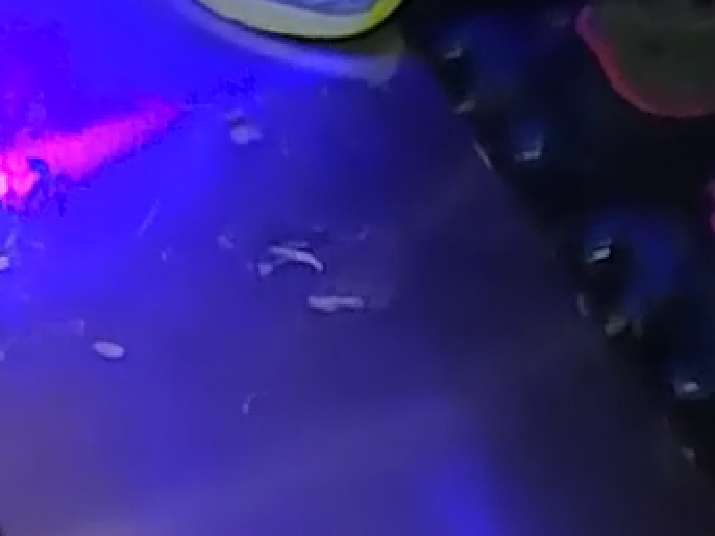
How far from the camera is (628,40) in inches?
22.57

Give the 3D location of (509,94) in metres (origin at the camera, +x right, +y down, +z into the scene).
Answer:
(0.072, -0.082, 0.653)

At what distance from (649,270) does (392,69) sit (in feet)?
0.502

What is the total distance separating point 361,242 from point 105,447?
0.132 m

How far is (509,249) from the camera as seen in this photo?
1.814 ft

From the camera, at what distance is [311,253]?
557mm

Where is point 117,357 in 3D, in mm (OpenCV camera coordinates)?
(-91, 34, 521)

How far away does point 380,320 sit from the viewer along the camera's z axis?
546mm

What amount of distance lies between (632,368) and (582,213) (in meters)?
0.092

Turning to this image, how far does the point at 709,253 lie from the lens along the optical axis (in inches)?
22.15

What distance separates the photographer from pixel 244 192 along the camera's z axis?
58.2 centimetres

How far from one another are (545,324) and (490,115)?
5.82 inches

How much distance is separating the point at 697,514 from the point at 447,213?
0.159m

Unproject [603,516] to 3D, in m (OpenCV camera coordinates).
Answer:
(0.099, 0.100, 0.547)

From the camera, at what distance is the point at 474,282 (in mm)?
549

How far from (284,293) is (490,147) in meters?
0.146

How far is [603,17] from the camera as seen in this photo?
57.1 cm

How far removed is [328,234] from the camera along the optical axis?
0.564m
